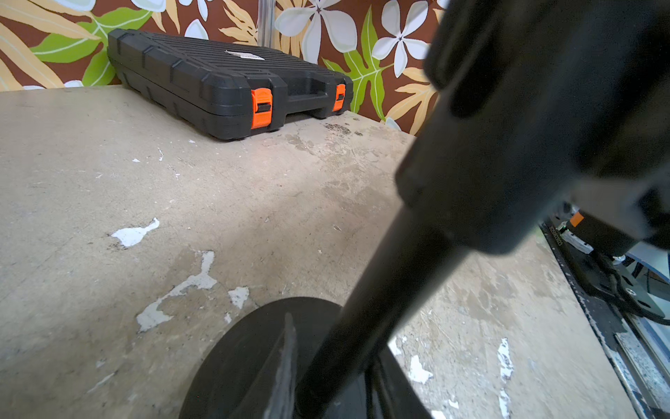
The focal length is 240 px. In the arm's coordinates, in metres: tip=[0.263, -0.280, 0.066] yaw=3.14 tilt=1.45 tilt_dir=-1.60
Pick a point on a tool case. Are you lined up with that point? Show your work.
Tool case: pixel (233, 88)
Going straight down, the gripper lands at: (311, 400)
Error right in the image: about -0.128 m
Error up in the image: about 0.269 m
Image right, in the arm's axes = (cos(yaw), sin(yaw)) = (cos(3.14), sin(3.14)) = (-1.000, 0.002)
Image up, in the arm's axes = (-sin(yaw), cos(yaw)) = (-0.002, -1.000)
Move = error right * image right + error up * image up = -0.128 * (-1.000, 0.002) + 0.269 * (-0.002, -1.000) = (0.127, -0.269) m
Goal = tip + move = (0.263, -0.280) + (0.127, -0.269) = (0.390, -0.549) m
Distance to move = sqrt(0.127^2 + (-0.269)^2) = 0.297 m
Lined up (within 0.02 m)? 0.297 >= 0.02, so no
